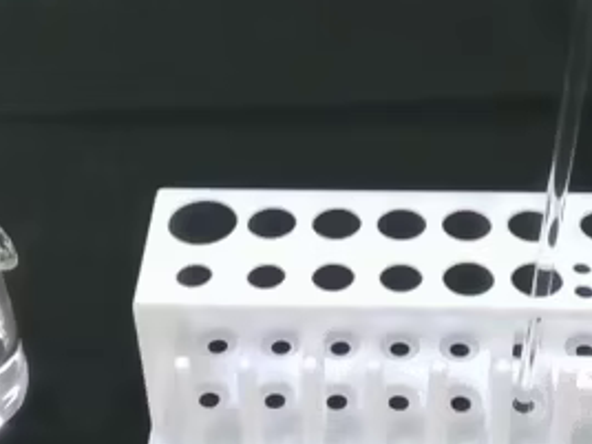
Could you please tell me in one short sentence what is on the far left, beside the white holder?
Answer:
A clear glass vessel, only partly in view, is to the left of the white holder.
Estimate how far from the lens pixel (392, 305) is. (Unit: inches)
Answer:
around 21.8 inches
how far away is pixel (392, 107) from the camera in this shot
(Unit: inches)
Answer:
around 30.9 inches
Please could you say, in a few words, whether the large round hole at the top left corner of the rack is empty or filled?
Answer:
It is empty.
Are the camera and pixel (385, 235) less than 58 inches apart?
Answer:
yes
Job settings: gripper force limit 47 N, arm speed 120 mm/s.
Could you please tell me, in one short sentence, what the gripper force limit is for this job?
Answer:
The gripper force limit is 47 N.
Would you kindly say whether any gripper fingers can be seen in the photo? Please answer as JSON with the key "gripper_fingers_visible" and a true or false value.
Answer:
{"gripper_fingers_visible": false}
What depth would a depth sensor at the camera report for the white test tube rack near (407, 339) (inches)?
Answer:
around 22.2 inches
